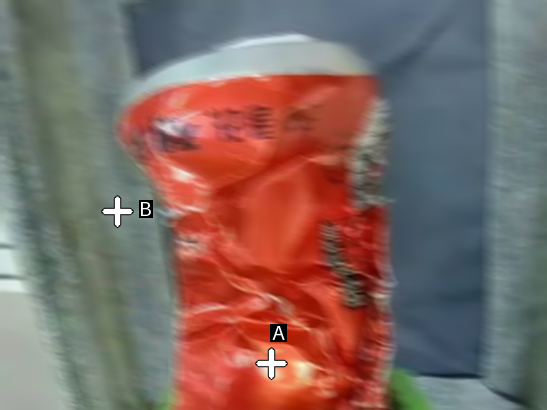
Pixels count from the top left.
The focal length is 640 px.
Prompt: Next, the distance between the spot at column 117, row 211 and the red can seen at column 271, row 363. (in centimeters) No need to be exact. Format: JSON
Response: {"answer_cm": 21}

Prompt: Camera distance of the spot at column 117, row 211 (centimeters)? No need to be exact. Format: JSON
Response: {"answer_cm": 31}

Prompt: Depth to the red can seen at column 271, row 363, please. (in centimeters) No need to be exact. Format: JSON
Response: {"answer_cm": 12}

